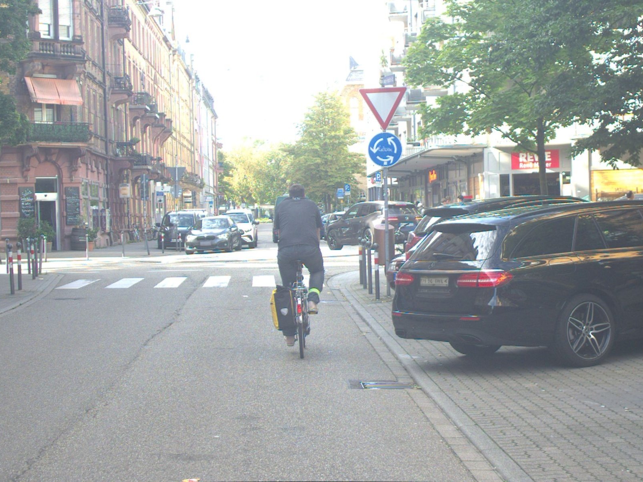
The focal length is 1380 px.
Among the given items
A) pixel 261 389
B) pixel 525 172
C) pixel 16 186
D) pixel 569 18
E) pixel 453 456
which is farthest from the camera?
pixel 16 186

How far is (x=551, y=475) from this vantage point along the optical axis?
25.7 feet

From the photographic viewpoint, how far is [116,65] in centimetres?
6913

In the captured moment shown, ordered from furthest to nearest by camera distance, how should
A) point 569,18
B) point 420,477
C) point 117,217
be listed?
point 117,217, point 569,18, point 420,477

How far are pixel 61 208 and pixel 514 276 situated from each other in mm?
56111

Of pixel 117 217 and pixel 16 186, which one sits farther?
pixel 117 217

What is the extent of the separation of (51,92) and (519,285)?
4643 cm

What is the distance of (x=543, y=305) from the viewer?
12180 mm

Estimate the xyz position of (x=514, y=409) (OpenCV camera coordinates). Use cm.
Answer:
(147, 127, 1049)

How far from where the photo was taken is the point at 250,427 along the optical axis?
32.1ft

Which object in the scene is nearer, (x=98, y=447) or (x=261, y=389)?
(x=98, y=447)

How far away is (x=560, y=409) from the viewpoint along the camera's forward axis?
1043 cm

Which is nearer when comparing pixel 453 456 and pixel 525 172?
pixel 453 456

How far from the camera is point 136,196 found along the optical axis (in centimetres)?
7764

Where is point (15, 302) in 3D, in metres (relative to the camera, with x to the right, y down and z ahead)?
(-5.26, 1.05, 23.63)

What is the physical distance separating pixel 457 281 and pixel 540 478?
500 centimetres

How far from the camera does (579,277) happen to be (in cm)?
1262

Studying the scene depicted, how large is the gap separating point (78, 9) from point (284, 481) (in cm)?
5186

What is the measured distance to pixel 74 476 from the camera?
26.2ft

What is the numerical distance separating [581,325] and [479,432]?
124 inches

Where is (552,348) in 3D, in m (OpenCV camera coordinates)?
(2.08, 0.96, 12.39)

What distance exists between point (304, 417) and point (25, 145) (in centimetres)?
4815

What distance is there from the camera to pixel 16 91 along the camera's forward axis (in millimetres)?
52511
